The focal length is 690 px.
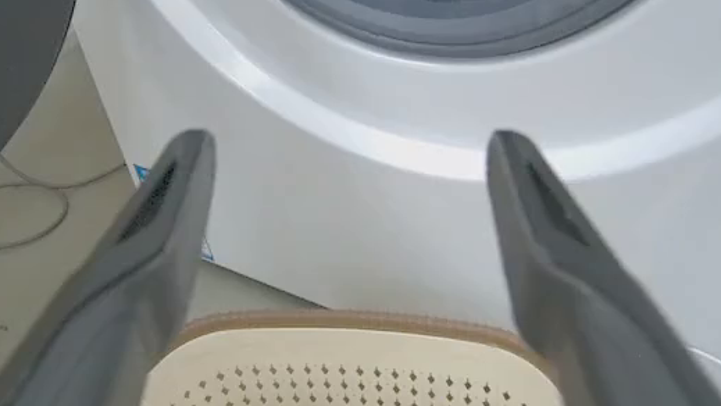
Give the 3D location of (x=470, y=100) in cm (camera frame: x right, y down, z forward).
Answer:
(6.9, -6.5, 42.6)

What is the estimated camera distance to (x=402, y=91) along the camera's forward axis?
1.468 ft

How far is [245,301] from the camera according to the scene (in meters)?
0.692

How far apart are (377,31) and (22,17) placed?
0.231 metres

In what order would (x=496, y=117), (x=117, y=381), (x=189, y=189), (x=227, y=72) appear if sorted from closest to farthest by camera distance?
(x=117, y=381) < (x=189, y=189) < (x=496, y=117) < (x=227, y=72)

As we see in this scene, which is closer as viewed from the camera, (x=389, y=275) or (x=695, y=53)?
(x=695, y=53)

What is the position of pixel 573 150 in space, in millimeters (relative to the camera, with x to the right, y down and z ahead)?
(126, -32, 410)

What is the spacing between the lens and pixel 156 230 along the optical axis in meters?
0.088

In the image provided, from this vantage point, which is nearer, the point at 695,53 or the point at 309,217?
the point at 695,53

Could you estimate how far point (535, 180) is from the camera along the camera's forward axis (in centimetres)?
10.0

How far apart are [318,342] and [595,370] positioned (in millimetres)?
430

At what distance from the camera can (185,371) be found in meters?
0.494

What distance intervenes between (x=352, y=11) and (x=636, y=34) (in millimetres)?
172

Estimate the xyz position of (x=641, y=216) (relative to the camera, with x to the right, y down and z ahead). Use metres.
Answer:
(0.161, 0.006, 0.401)

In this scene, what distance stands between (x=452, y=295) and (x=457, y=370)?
0.212 ft

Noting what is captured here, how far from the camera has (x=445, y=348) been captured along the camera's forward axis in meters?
0.479

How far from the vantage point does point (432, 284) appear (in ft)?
1.765

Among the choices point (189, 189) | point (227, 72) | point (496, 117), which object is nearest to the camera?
point (189, 189)

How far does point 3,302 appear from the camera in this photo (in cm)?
73.9

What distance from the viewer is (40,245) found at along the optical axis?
800 mm

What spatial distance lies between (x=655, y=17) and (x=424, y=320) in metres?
0.242

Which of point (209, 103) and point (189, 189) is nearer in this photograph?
point (189, 189)

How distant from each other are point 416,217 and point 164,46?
22.9 cm
